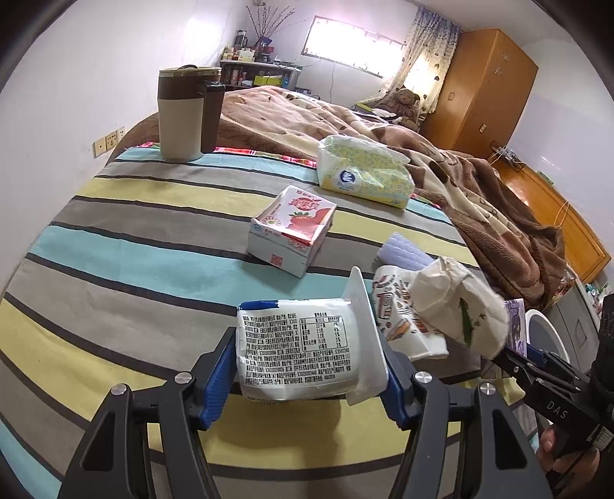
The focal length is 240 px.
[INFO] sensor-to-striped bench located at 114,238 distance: 16 cm
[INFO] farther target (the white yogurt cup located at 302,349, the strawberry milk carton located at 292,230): the strawberry milk carton
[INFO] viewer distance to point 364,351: 10 cm
